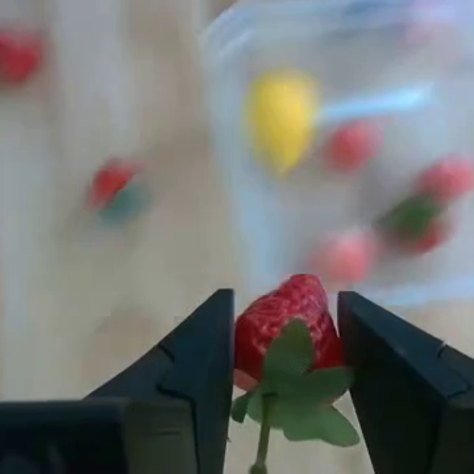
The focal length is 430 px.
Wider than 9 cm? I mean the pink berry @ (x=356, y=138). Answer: no
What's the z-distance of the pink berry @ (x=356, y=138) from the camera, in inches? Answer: 11.1 in
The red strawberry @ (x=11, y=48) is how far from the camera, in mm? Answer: 281 mm
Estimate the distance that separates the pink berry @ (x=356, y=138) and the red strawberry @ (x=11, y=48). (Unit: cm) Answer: 23.5 cm
